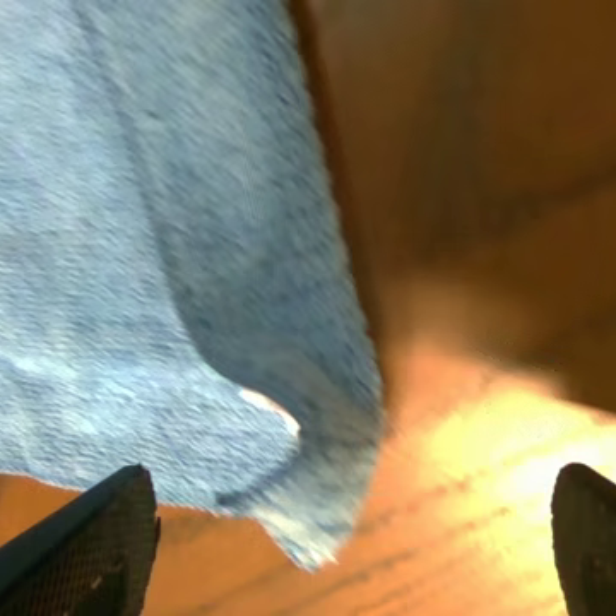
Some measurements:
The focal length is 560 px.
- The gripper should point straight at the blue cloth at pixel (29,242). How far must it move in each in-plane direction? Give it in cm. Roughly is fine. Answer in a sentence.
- For the TCP to aim directly at the blue cloth at pixel (29,242), the required in-plane correction is 9 centimetres left and 2 centimetres up.
